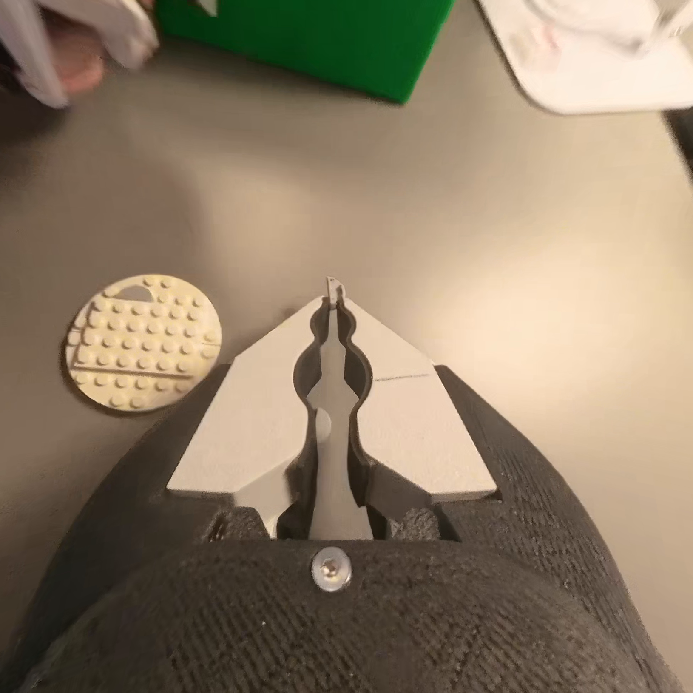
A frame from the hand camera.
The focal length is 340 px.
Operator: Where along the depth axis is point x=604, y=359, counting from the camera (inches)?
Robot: around 7.7 inches
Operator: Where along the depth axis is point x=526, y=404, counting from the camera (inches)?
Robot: around 7.1 inches
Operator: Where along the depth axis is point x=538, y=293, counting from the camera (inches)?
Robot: around 7.9 inches
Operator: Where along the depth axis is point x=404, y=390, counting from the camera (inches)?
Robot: around 3.5 inches
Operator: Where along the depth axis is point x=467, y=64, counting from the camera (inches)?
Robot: around 9.5 inches
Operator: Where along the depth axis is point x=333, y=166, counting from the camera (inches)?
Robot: around 7.8 inches
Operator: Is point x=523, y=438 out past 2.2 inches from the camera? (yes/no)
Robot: yes
